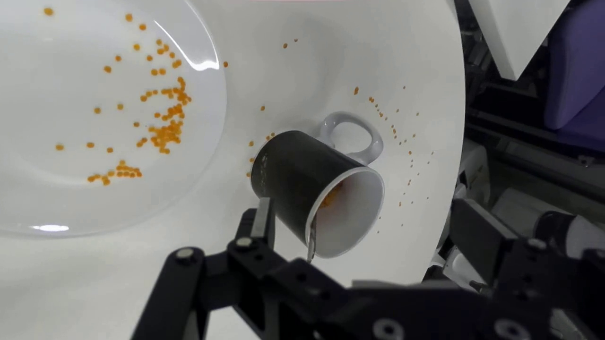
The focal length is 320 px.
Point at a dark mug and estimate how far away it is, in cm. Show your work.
Location: (318, 181)
Edges: (282, 221), (376, 129)
Apparent size = √((376 − 282)² + (221 − 129)²) = 132 px
Real size ≈ 11.5 cm
Distance from the camera = focal length × real size / apparent size = 320 × 11.5 / 132 = 27.9 cm
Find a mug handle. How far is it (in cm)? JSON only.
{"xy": [366, 156], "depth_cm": 28.1}
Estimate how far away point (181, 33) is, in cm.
22.5
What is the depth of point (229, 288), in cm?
11.0
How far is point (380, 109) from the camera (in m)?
0.396
